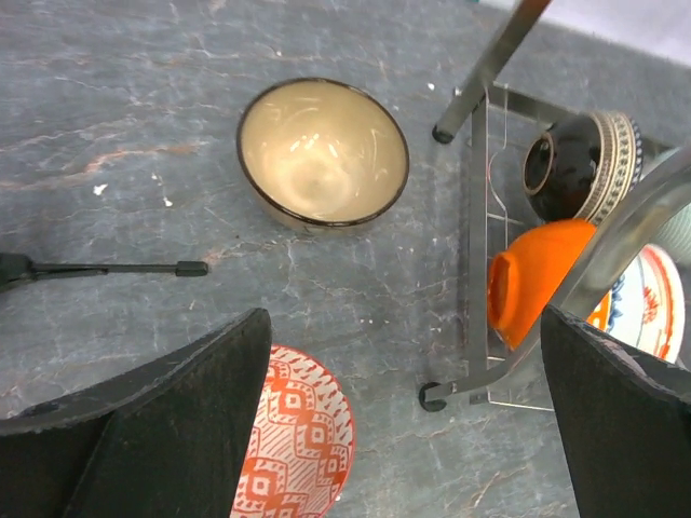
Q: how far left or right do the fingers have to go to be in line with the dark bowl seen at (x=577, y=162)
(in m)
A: right: 0.133 m
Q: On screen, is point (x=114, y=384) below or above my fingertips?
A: below
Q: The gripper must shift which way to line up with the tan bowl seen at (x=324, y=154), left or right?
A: left
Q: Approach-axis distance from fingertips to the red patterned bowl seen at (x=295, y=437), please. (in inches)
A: 1.2 in
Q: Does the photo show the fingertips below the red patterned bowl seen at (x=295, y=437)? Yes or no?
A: no
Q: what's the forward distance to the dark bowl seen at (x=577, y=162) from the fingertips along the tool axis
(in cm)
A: 20.8 cm
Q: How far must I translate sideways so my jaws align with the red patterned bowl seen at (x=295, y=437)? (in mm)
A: left: 77 mm
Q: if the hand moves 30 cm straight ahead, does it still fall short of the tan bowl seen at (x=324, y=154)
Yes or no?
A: no
